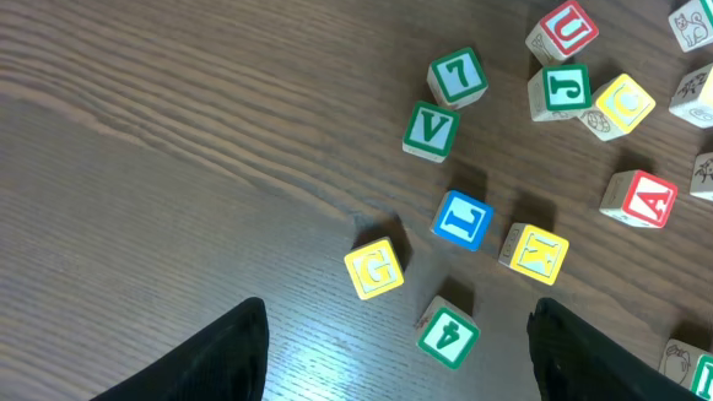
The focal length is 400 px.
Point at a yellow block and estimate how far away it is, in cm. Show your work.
Position in the image: (372, 260)
Opposite edges: (364, 245), (383, 292)
Size in the image = sqrt((383 - 364)^2 + (292 - 245)^2) = 51 px
True size: about 3.1 cm
Depth = focal length * true size / size in the image = 400 * 3.1 / 51 = 24.3 cm
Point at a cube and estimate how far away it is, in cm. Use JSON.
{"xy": [709, 101], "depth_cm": 25.6}
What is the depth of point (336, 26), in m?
0.293
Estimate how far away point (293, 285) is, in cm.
27.9
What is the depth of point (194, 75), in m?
0.291
